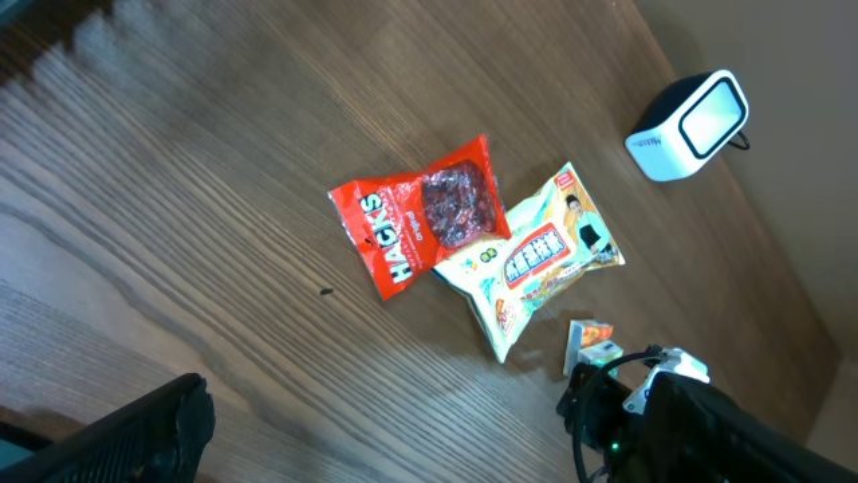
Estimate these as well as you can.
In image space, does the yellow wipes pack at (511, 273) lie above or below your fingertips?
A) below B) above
B
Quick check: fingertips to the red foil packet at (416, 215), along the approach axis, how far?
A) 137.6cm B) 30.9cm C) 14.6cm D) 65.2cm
B
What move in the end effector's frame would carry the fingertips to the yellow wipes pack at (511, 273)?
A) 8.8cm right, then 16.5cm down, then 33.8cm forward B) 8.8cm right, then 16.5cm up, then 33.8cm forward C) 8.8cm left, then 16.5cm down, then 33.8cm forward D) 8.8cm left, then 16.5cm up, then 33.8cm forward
A
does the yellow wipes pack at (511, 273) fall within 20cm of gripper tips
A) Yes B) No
B
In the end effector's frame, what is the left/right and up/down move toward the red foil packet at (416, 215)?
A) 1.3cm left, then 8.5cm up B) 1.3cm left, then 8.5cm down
B
